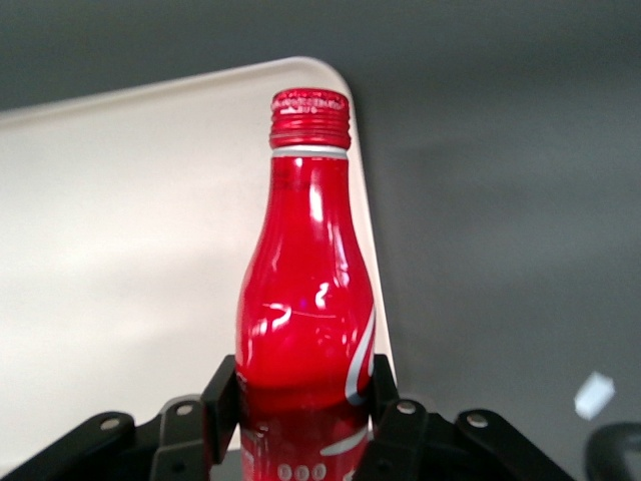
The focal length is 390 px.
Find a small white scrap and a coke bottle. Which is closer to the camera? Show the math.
Small white scrap: pixel (594, 394), depth ≈ 28.4 cm
Coke bottle: pixel (305, 291), depth ≈ 11.9 cm
Compare the depths: 11.9 < 28.4
Closer: coke bottle
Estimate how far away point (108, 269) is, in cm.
28.2
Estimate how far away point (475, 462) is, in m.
0.093
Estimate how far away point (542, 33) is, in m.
0.250
